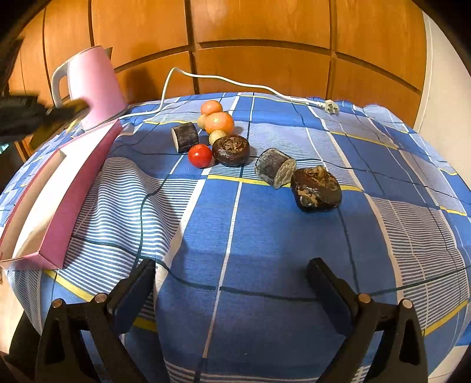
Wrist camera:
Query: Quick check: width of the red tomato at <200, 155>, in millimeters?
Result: about 26 millimeters
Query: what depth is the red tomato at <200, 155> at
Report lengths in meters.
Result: about 0.181 meters
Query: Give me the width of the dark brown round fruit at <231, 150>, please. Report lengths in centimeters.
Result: about 4.0 centimeters
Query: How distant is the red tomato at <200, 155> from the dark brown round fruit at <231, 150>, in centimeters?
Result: about 3.2 centimeters
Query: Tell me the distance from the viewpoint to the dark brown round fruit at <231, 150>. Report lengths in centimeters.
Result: about 18.3 centimeters
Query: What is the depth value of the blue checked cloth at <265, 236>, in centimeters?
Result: about 12.9 centimeters
